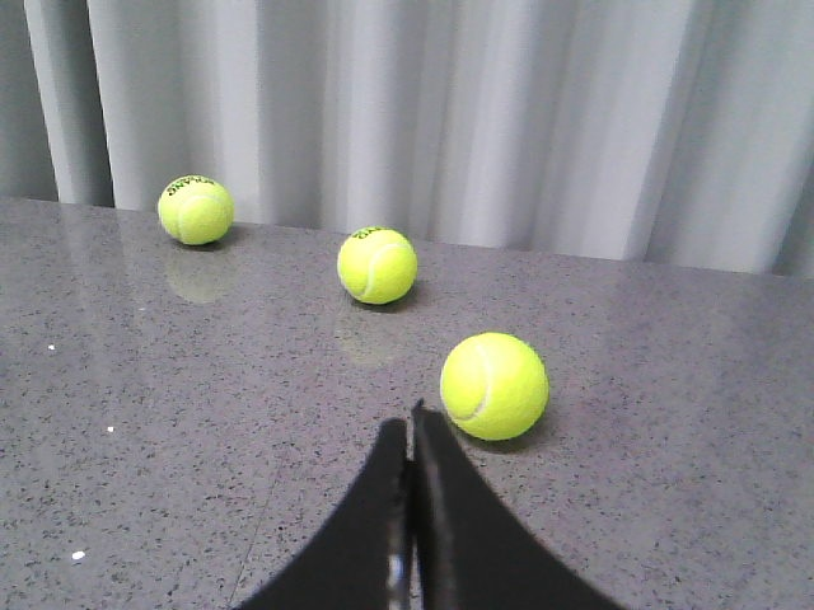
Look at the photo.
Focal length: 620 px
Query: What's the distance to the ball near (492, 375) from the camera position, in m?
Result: ~0.370m
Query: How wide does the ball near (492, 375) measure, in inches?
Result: ~2.5in
